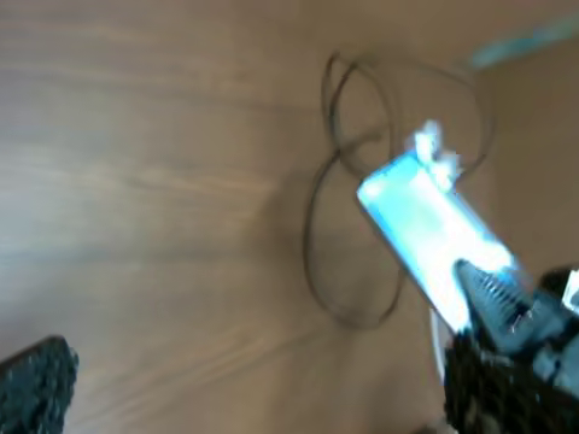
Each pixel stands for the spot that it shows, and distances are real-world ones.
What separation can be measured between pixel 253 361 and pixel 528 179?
82.6cm

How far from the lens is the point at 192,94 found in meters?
0.379

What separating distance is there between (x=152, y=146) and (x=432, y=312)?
564 mm

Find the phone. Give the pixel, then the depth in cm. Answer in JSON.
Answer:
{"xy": [426, 229], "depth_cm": 34.6}

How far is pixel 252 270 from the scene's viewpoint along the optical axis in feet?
1.360

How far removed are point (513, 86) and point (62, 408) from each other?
112.6 centimetres

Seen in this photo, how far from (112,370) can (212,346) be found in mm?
97

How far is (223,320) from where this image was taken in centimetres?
38.3

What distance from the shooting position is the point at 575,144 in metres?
0.881

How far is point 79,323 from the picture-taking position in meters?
0.285

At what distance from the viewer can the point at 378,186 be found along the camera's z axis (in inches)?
13.69

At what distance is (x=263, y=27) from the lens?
0.461 m

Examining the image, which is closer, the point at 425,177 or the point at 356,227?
the point at 425,177

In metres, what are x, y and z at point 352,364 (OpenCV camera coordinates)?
(0.083, 0.197, 0.528)

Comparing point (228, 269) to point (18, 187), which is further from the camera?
point (228, 269)

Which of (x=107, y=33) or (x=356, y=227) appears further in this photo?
(x=356, y=227)

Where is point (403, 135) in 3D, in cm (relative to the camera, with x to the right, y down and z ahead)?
(19.4, -14.0, 68.8)

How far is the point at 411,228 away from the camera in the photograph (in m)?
0.344
